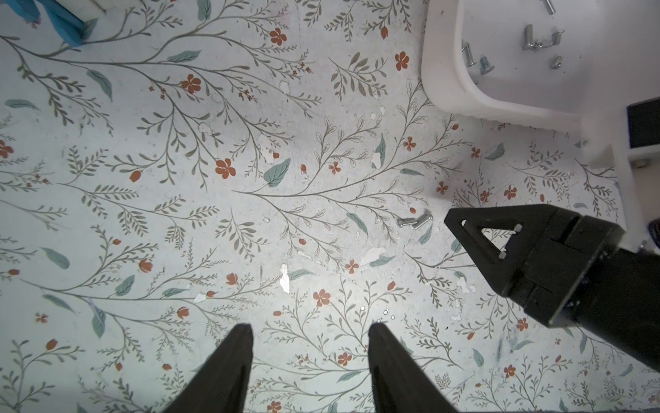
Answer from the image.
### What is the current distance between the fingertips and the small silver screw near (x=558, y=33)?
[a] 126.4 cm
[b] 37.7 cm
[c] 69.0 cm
b

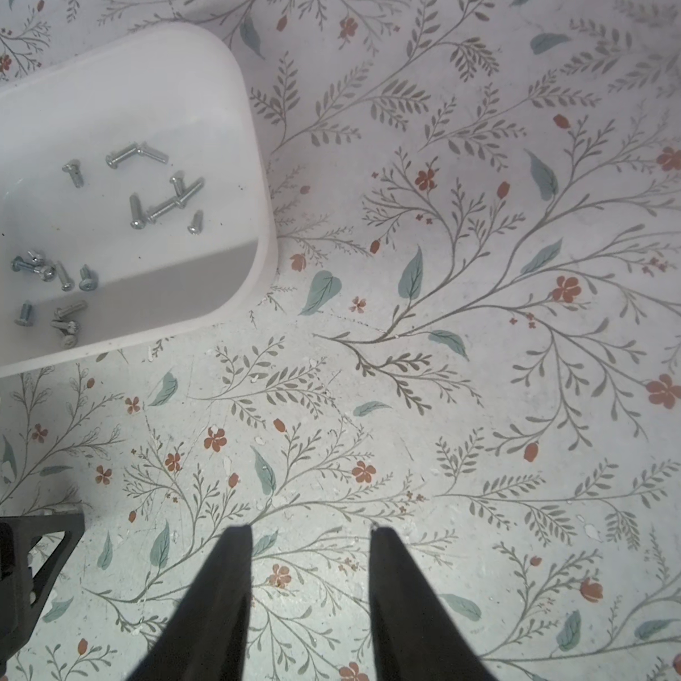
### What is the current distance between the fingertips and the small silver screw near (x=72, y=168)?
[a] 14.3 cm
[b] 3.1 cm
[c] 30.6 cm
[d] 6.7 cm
c

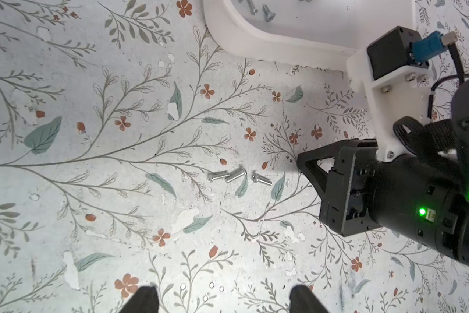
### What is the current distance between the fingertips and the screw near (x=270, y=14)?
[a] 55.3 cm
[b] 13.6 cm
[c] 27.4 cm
c

